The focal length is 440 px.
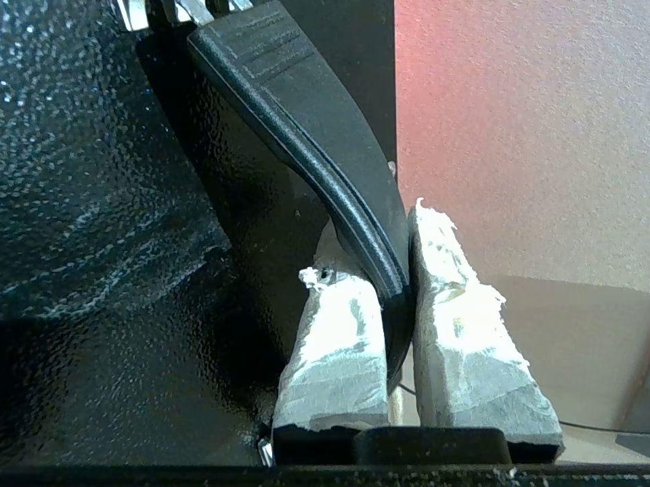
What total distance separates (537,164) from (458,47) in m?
0.100

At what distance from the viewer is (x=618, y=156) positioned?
275 millimetres

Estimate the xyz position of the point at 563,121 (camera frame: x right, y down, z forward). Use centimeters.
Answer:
(16.0, -8.2, 28.2)

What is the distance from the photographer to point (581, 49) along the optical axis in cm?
25.5

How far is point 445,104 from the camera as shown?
0.323 meters

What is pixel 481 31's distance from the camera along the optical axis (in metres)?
0.281

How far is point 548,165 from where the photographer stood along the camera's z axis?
0.303m

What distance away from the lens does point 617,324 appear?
337 mm

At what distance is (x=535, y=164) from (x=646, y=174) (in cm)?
6.9

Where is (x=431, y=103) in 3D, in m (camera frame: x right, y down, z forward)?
(0.082, -0.107, 0.329)

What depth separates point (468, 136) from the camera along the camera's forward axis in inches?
12.88

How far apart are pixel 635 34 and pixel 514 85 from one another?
0.235 ft

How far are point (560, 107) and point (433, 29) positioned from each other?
0.101 m

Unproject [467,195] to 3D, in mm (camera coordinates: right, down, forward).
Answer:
(118, -39, 354)

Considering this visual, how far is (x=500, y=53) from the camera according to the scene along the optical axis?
28.2 cm

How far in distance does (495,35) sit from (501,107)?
1.88 inches

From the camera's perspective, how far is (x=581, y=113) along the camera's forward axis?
0.273 m

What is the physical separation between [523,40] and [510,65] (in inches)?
0.67
